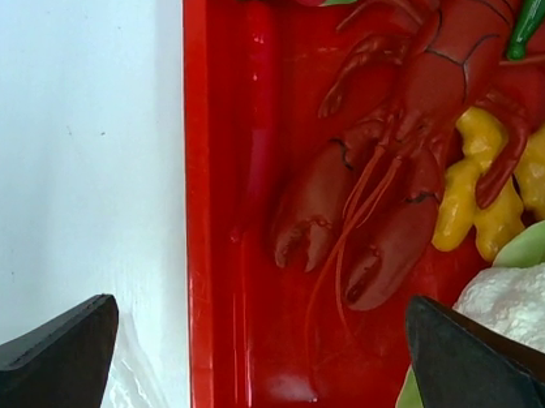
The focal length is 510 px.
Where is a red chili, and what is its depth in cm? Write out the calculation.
Location: (264, 41)
Endpoints: (252, 220), (265, 3)
Apparent size = sqrt((265 - 252)^2 + (220 - 3)^2) = 217 px
Actual size: about 13.6 cm
Distance from the camera = focal length * actual size / apparent size = 510 * 13.6 / 217 = 32.0 cm
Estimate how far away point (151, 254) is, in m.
0.349
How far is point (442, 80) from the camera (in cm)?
28.0
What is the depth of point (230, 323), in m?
0.315
